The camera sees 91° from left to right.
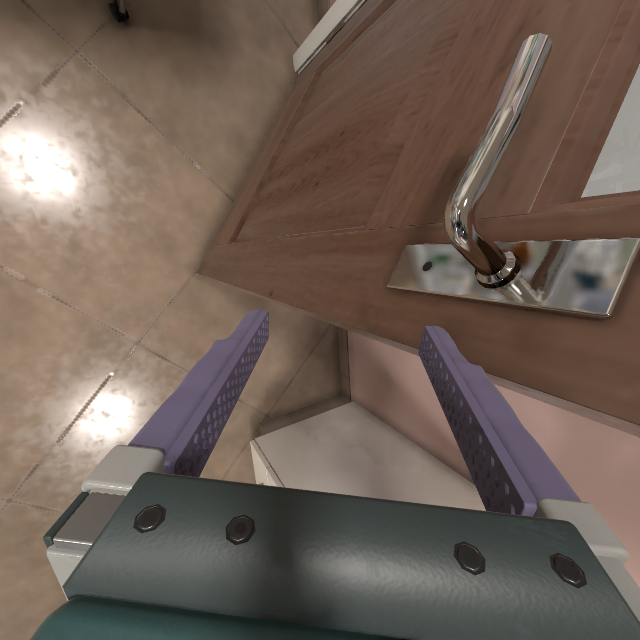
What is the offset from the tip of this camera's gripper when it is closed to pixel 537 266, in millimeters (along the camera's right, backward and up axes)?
(108, -7, 36)

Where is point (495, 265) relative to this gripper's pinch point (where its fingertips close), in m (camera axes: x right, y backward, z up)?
(0.087, -0.012, 0.038)

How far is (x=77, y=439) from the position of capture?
38.42 inches

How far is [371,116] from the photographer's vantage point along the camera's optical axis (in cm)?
46.6

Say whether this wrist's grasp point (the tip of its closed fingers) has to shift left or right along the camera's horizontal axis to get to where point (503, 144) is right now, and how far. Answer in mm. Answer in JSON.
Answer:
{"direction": "right", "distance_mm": 80}

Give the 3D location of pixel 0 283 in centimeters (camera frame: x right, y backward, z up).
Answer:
(-84.1, -82.5, 9.6)

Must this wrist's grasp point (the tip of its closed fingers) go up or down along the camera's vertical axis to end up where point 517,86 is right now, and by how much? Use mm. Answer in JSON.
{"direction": "up", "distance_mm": 127}

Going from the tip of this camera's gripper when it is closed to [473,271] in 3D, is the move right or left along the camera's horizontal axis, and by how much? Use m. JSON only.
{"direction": "right", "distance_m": 0.088}

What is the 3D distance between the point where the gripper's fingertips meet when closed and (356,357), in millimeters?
1162

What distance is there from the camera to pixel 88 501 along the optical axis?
0.204 ft

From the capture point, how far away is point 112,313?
96.1 cm

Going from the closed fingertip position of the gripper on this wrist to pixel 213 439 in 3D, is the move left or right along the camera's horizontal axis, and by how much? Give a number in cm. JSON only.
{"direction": "left", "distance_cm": 4.6}

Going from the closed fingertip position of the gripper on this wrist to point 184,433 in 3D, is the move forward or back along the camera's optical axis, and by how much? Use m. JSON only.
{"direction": "back", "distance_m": 0.084}

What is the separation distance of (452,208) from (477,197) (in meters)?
0.013

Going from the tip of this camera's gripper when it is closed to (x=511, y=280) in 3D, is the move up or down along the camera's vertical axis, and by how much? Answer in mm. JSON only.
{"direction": "up", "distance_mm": 29}

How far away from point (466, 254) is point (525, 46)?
0.388 ft

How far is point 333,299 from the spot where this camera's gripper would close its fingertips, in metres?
0.167

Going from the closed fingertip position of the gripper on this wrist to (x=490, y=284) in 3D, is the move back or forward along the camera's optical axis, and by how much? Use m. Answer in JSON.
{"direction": "forward", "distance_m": 0.021}

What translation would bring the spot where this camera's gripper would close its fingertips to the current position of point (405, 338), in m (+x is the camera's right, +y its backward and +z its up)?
(0.051, -0.066, -0.007)
